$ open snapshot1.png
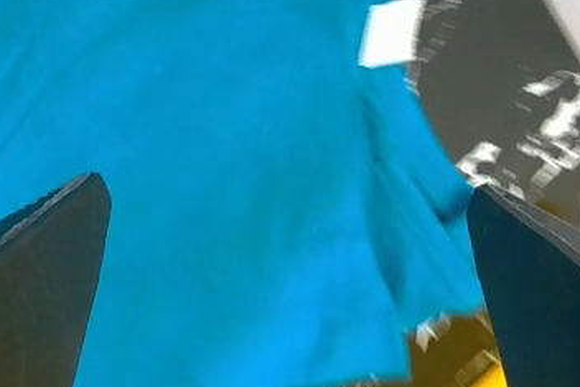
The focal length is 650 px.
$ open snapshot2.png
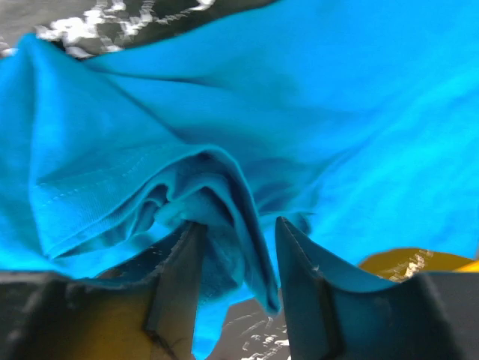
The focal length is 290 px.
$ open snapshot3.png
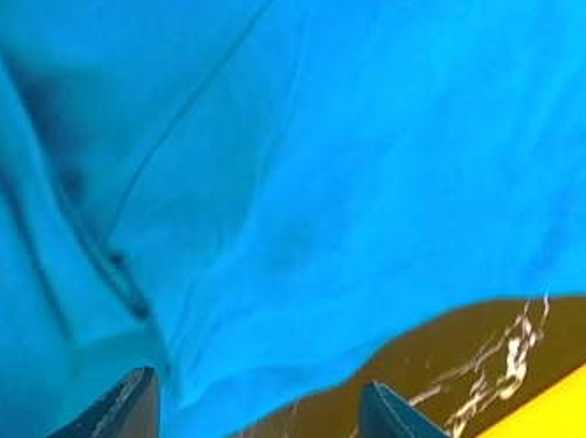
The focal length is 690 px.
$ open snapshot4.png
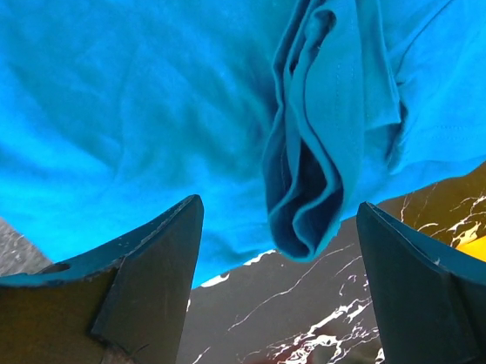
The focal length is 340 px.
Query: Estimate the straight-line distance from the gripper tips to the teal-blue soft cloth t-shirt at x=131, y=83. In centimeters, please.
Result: 7.8cm
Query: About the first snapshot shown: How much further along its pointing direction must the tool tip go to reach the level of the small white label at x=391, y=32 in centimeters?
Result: 10.8cm
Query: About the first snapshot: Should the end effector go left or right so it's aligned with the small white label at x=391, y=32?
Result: right
